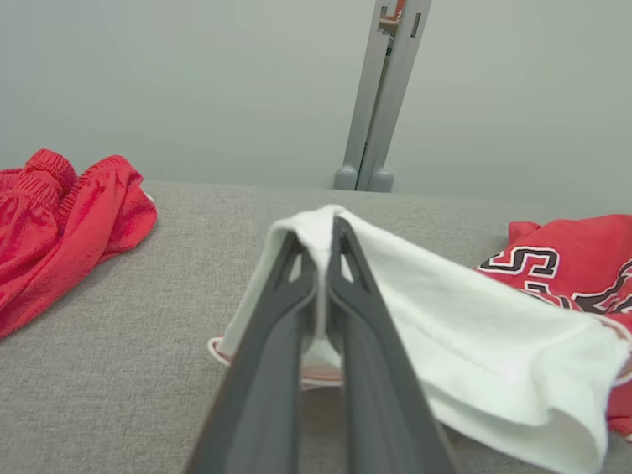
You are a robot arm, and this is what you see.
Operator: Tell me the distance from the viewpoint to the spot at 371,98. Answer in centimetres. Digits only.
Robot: 63.9
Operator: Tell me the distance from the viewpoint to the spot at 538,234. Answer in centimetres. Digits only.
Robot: 31.8
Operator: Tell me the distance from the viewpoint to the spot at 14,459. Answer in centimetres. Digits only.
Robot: 18.3
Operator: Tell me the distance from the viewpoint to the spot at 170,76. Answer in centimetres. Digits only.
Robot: 58.1
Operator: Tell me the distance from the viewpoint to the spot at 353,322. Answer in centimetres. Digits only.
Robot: 7.5
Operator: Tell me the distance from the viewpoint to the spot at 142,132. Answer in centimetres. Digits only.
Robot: 63.1
